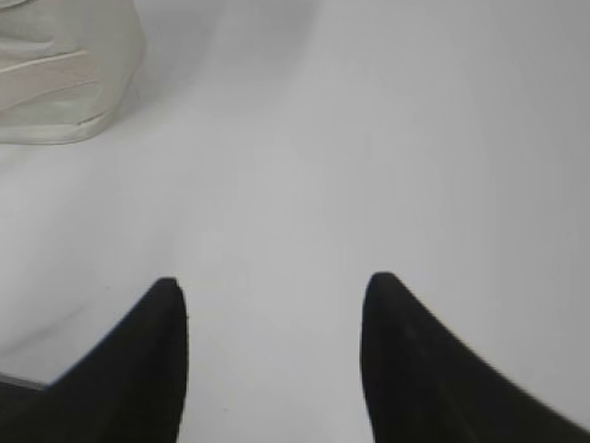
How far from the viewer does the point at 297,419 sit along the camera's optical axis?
1.081ft

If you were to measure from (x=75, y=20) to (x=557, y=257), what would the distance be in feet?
1.086

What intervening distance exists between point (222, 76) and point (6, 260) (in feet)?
0.671

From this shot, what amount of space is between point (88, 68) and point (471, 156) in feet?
0.878

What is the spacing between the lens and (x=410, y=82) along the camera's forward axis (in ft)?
1.475

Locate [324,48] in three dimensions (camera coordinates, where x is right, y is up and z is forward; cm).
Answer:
(2.3, 13.7, 47.4)

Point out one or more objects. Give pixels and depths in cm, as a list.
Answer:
- bag (11, 50): 38.2 cm

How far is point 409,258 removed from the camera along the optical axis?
1.229ft

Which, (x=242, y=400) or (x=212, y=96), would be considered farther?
(x=212, y=96)

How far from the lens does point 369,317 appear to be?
0.366ft

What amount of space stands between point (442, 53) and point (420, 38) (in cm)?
2.3

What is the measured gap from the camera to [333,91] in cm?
45.0

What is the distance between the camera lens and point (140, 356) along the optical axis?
88 millimetres

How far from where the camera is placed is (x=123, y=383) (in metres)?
0.081

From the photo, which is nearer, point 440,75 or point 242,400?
point 242,400

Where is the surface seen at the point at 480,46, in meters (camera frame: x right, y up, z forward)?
(0.143, 0.135, 0.464)

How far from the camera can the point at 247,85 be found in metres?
0.459
